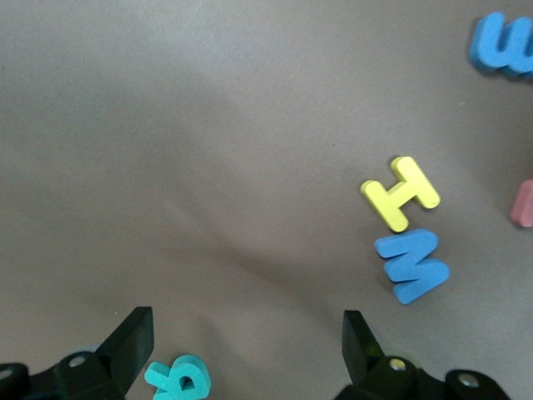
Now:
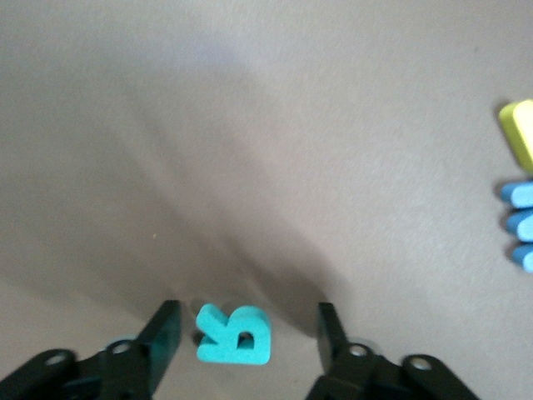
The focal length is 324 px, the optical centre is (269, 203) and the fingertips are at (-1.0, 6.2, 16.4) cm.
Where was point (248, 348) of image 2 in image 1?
[191, 389]
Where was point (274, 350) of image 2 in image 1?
[213, 386]
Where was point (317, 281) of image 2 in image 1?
[244, 328]
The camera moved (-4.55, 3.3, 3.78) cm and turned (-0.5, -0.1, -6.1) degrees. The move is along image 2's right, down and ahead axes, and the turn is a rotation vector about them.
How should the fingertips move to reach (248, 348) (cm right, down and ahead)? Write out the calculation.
In image 1: (191, 389)
Lens distortion: small
Corrected for the turn = (191, 389) rotated by (0.5, 0.1, 6.1) degrees = (173, 376)
Shift in x = 173 - 248 = -75 px
Pixels from centre = 173 - 269 = -96 px
Depth = (focal length * move right - pixels from centre * move ahead) / shift = (324 * (-4.55) - (-96) * 3.78) / (-75) = (-1474.2 - (-362.88)) / (-75) = -1111.32 / (-75) = 14.8 cm
Right of the camera = (x - centre x) * depth / focal length = (248 - 269) * 14.8 / 324 = -1.0 cm
Down from the camera = (y - centre y) * depth / focal length = (348 - 203) * 14.8 / 324 = 6.6 cm
Offset = (right, down, depth) - fingertips = (-1.0, 6.6, 14.8) - (-1.0, 6.2, 16.4) = (0.0, 0.4, -1.6) cm
Is that point where the fingertips would close? yes
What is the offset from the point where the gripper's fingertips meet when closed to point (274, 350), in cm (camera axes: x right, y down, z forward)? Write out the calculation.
In image 1: (213, 386)
Lens distortion: small
Corrected for the turn = (213, 386) rotated by (0.5, 0.1, 6.1) degrees = (195, 375)
Shift in x = 195 - 274 = -79 px
Pixels from centre = 195 - 269 = -74 px
Depth = (focal length * move right - pixels from centre * move ahead) / shift = (324 * (-4.55) - (-74) * 3.78) / (-79) = (-1474.2 - (-279.72)) / (-79) = -1194.48 / (-79) = 15.1 cm
Right of the camera = (x - centre x) * depth / focal length = (274 - 269) * 15.1 / 324 = 0.2 cm
Down from the camera = (y - centre y) * depth / focal length = (350 - 203) * 15.1 / 324 = 6.9 cm
Offset = (right, down, depth) - fingertips = (0.2, 6.9, 15.1) - (-1.0, 6.2, 16.4) = (1.2, 0.7, -1.3) cm
Is that point where the fingertips would close? yes
